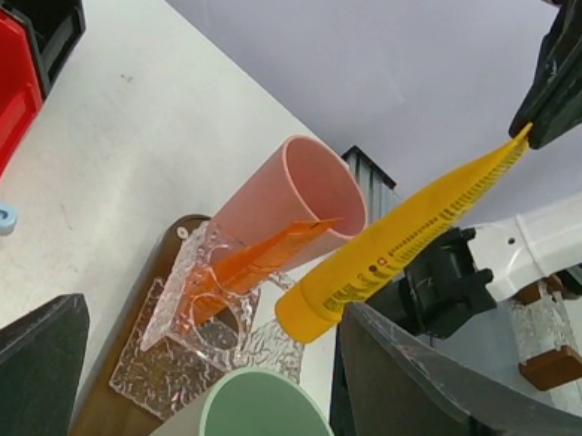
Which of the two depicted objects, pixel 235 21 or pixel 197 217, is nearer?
pixel 197 217

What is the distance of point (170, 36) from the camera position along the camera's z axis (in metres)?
0.690

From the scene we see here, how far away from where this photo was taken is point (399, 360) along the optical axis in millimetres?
101

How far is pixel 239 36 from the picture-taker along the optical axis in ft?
2.585

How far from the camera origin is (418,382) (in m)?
0.091

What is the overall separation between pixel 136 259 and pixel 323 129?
46.1 cm

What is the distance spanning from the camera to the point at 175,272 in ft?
1.226

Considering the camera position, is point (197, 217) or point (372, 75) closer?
point (197, 217)

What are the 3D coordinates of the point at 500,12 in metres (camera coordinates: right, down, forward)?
(0.251, -0.247, 0.745)

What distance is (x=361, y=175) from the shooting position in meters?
0.866

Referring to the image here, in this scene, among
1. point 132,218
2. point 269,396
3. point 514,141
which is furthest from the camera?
point 132,218

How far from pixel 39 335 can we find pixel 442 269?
50.3 cm

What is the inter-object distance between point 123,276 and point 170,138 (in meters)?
0.186

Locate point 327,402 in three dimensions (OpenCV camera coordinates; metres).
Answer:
(0.034, 0.173, 0.551)

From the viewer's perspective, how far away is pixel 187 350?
1.072 ft

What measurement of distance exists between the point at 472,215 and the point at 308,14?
1.315 feet

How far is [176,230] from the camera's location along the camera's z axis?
19.01 inches

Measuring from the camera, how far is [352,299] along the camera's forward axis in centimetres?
27.8

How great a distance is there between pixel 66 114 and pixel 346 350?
0.428m

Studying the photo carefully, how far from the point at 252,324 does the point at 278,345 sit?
0.081 feet

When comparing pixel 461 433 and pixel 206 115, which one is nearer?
pixel 461 433

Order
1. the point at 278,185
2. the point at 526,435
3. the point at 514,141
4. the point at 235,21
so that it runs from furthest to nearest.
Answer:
the point at 235,21 → the point at 278,185 → the point at 514,141 → the point at 526,435

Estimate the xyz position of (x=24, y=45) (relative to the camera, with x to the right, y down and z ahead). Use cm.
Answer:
(-18.7, -12.1, 39.8)
